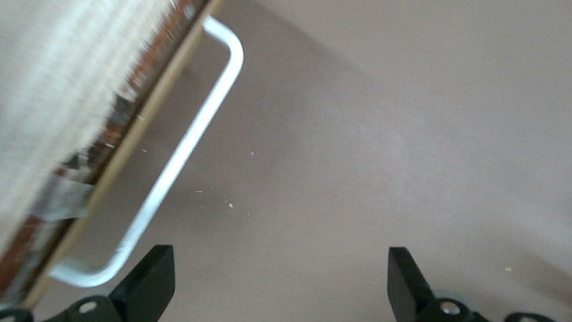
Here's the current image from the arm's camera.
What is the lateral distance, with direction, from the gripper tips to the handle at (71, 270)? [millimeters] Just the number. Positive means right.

-108

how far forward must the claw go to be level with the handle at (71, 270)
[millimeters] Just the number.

19

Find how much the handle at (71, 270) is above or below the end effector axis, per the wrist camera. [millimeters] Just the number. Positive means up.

-12

